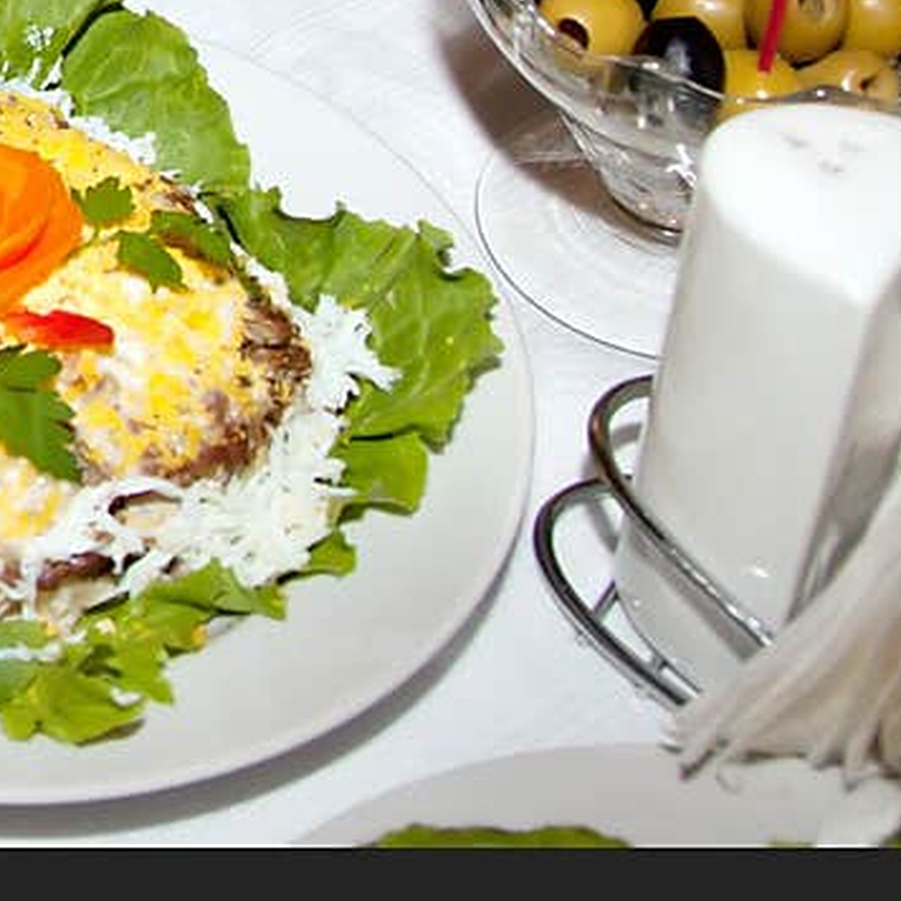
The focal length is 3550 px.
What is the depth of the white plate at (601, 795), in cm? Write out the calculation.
Edges: (329, 821), (899, 821)
True span ≈ 11.4 cm
Span in the image = 899 - 329 = 570 px
Depth = focal length × true span / span in the image = 3550 × 11.4 / 570 = 71.0 cm
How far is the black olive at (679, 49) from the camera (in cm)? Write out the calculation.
Edges: (637, 39), (725, 82)
True span ≈ 2.2 cm
Span in the image = √((725 - 637)² + (82 - 39)²) = 98 px
Depth = focal length × true span / span in the image = 3550 × 2.2 / 98 = 79.7 cm
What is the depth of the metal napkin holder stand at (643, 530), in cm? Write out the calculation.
Edges: (613, 384), (741, 660)
True span ≈ 6.4 cm
Span in the image = √((741 - 613)² + (660 - 384)²) = 304 px
Depth = focal length × true span / span in the image = 3550 × 6.4 / 304 = 74.7 cm
